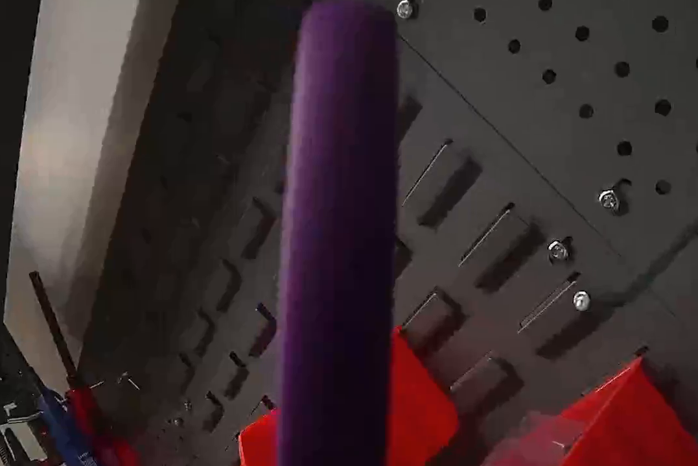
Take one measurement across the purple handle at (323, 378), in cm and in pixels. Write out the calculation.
Physical span ~ 1.3 cm
Opposite edges: (281, 378), (388, 380)
Span in the image = sqrt((388 - 281)**2 + (380 - 378)**2) = 107 px
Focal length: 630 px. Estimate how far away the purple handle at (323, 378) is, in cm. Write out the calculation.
Distance = focal length * physical span / span in the image = 630 * 1.3 / 107 = 7.7 cm
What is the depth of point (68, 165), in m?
0.92
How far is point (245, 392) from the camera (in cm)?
57.1
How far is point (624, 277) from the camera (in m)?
0.30
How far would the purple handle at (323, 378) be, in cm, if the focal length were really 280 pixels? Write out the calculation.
Distance = focal length * physical span / span in the image = 280 * 1.3 / 107 = 3.4 cm
